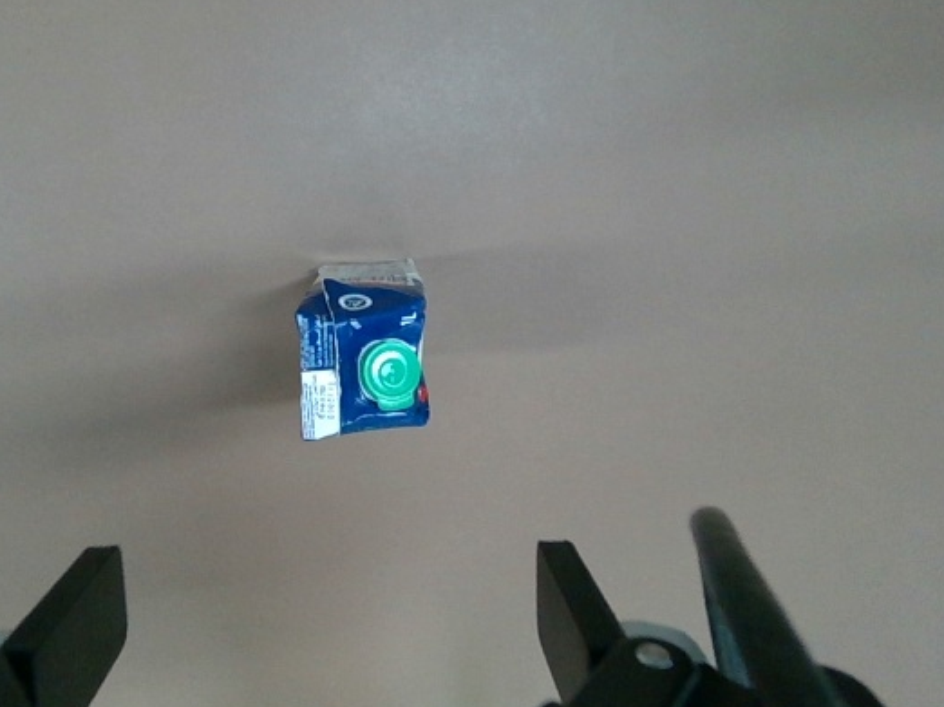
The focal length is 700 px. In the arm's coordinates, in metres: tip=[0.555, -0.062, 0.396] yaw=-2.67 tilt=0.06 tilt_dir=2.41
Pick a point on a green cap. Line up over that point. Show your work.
Green cap: at (391, 364)
Where the gripper would land: (344, 348)
Offset right in the picture ~ 0.024 m
Offset up in the picture ~ -0.008 m
Picture right, in the arm's axes = (cos(yaw), sin(yaw)) = (cos(-2.67), sin(-2.67)) = (-0.891, -0.454)
Picture up, in the arm's axes = (-sin(yaw), cos(yaw)) = (0.454, -0.891)
Move = offset right * picture right + offset up * picture up = 0.024 * (-0.891, -0.454) + (-0.008) * (0.454, -0.891) = (-0.025, -0.004) m
New position = tip + move = (0.555, -0.062) + (-0.025, -0.004) = (0.530, -0.066) m
Length of the move = sqrt((-0.025)**2 + (-0.004)**2) = 0.025 m
Lined up before moving (within 0.02 m)? 0.025 >= 0.02, so no
